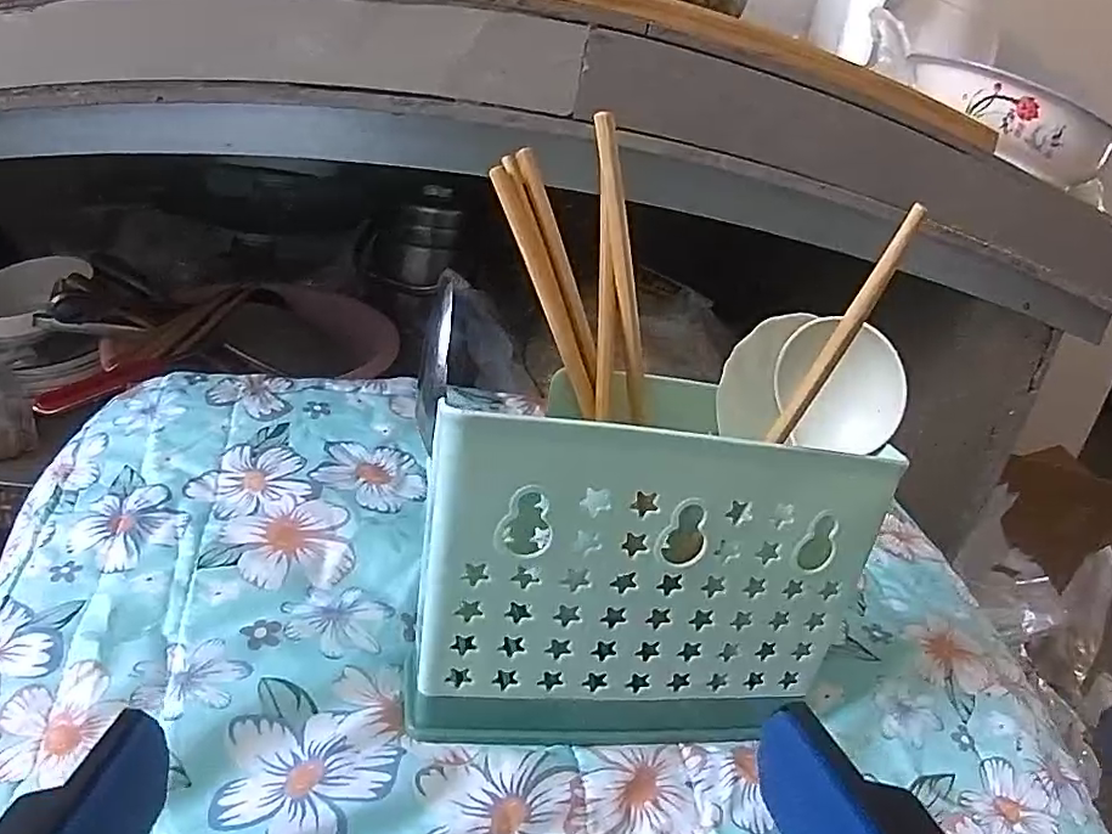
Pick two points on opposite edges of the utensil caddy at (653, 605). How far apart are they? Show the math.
True span ≈ 15.7 cm
Edge pixels: (640, 742), (676, 379)
Apparent span = √((676 - 640)² + (742 - 379)²) = 365 px
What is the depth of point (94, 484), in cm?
39.8
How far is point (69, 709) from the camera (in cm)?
26.9
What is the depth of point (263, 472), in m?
0.413
